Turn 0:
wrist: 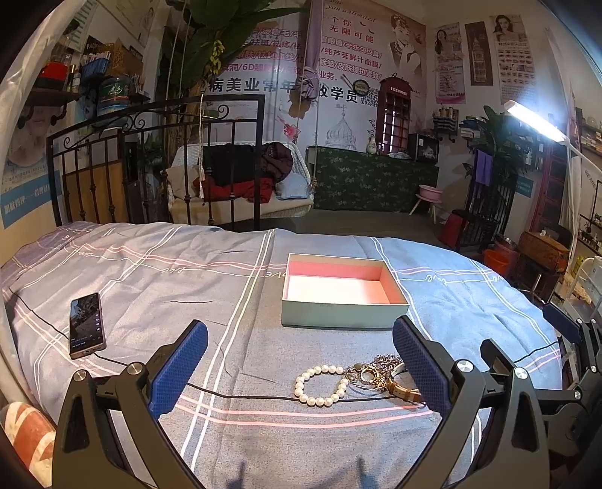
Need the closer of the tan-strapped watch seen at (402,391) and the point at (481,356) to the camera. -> the point at (481,356)
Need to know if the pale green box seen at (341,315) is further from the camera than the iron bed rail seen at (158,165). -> nope
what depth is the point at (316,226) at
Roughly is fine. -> 2.21 m
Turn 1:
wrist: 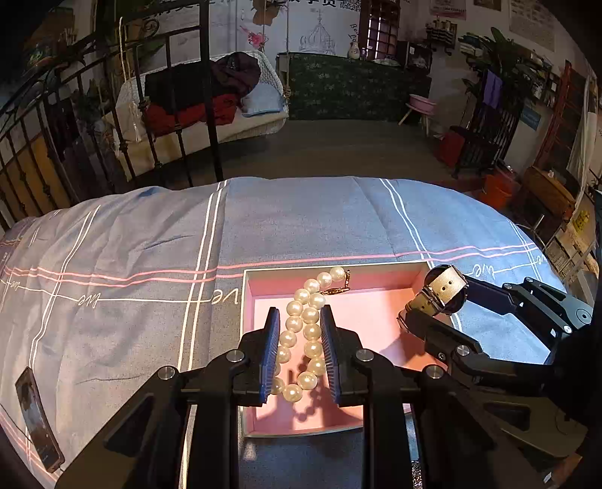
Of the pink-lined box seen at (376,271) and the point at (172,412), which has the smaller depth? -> the point at (172,412)
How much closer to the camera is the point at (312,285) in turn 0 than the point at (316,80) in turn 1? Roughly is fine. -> 1.35 m
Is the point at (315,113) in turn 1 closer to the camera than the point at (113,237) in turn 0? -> nope
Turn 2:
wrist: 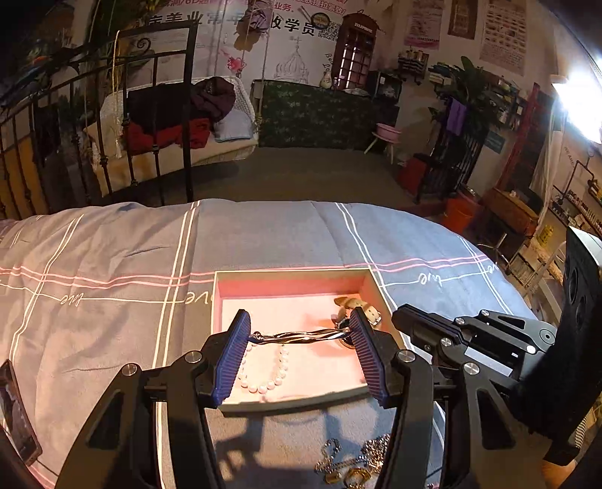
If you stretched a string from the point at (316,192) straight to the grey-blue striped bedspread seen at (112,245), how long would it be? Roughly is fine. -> 1.49 m
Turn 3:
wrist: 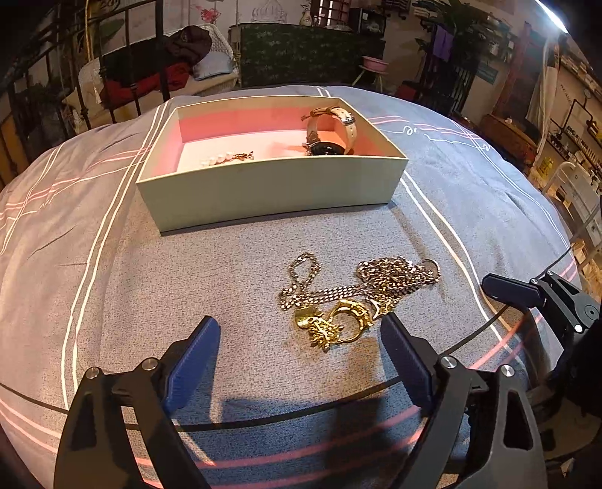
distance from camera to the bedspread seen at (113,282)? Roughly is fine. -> 0.13 m
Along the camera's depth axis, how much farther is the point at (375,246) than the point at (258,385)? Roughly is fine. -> 0.06 m
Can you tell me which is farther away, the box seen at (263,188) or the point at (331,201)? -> the point at (331,201)
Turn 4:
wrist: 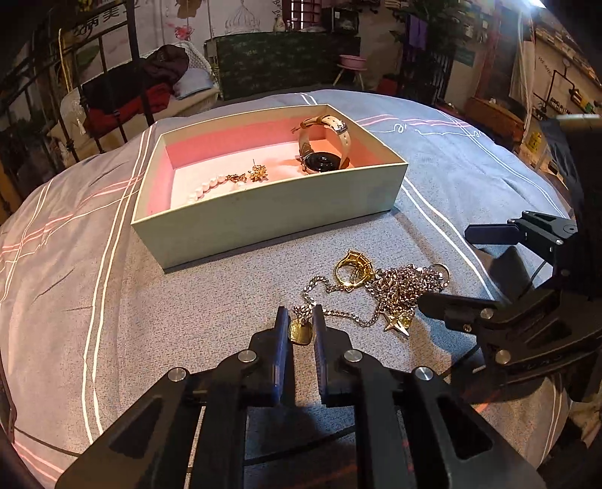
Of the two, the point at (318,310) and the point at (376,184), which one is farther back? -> the point at (376,184)
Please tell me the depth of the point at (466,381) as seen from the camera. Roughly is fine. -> 0.10 m
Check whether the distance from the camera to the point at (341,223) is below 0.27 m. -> yep
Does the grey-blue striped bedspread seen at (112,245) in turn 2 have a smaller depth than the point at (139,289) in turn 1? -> nope
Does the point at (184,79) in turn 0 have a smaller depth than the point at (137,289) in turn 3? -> nope
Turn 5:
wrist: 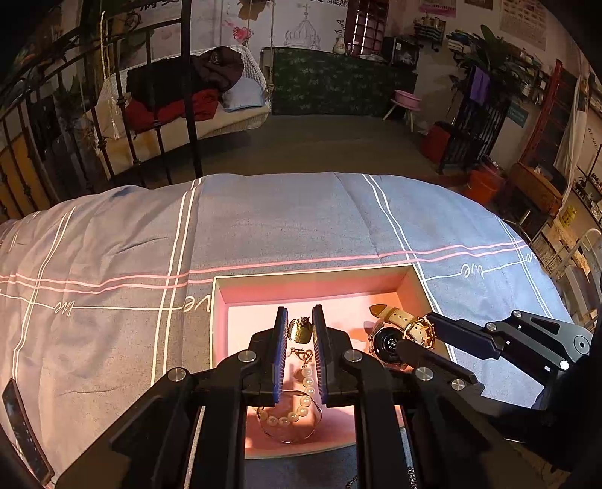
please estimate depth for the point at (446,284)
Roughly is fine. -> 0.26 m
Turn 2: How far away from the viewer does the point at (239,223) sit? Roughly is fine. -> 0.41 m
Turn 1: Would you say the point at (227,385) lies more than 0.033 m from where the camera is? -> yep
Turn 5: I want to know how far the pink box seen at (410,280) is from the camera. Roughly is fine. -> 0.23 m
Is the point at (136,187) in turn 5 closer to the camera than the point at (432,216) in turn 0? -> yep
